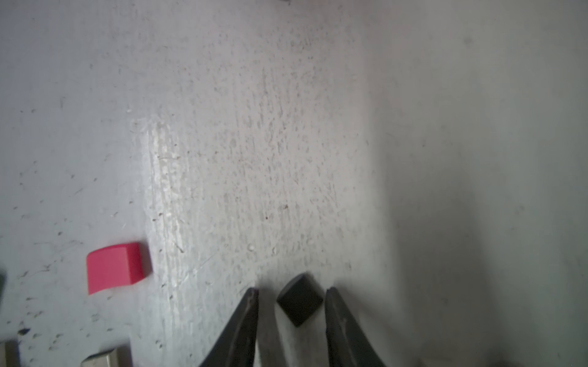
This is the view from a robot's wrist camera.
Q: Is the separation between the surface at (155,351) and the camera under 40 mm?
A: no
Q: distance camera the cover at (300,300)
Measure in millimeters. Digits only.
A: 95
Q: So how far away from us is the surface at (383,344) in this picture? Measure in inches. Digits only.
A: 3.9
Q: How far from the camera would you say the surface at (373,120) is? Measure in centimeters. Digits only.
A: 10.9
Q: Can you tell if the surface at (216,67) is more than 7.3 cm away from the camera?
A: yes
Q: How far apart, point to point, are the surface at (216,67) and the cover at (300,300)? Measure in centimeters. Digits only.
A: 11.6
